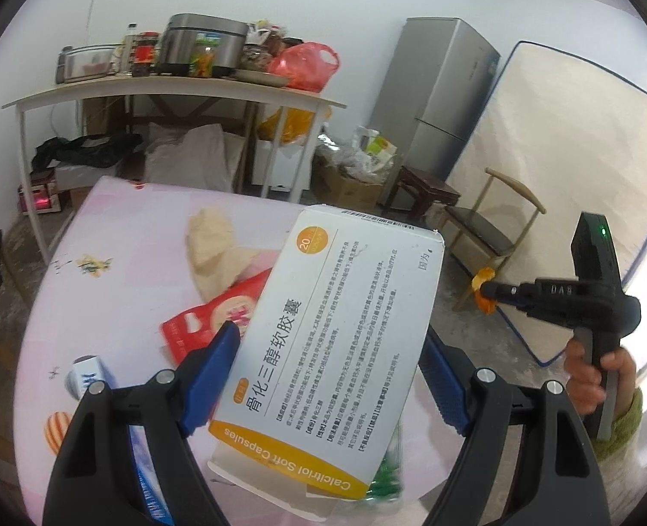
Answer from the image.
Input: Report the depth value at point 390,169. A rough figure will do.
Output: It's 1.8 meters away.
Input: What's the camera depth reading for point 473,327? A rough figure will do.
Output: It's roughly 1.2 meters from the lens.
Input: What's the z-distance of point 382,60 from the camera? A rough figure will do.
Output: Point 382,60 sits about 1.7 meters away.
